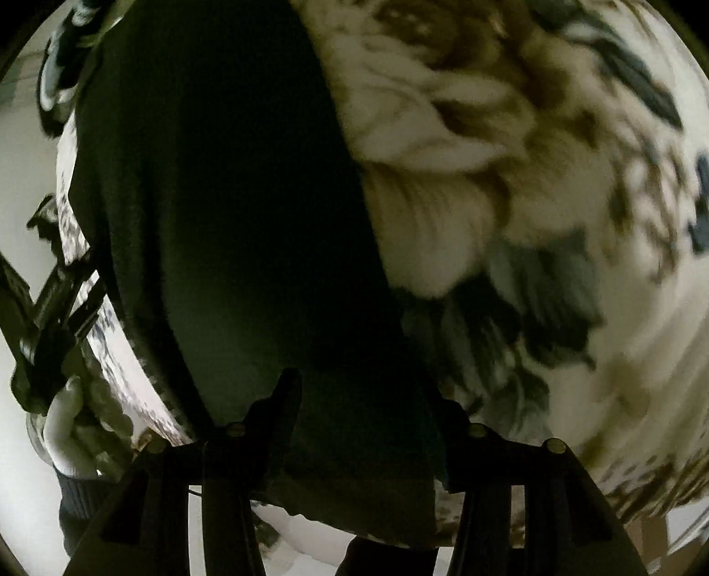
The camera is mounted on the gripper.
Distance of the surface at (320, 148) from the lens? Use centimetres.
It's about 11.5 cm away.

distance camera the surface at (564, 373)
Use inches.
That's 3.9 in.

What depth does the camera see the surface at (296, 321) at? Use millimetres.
About 146 mm.

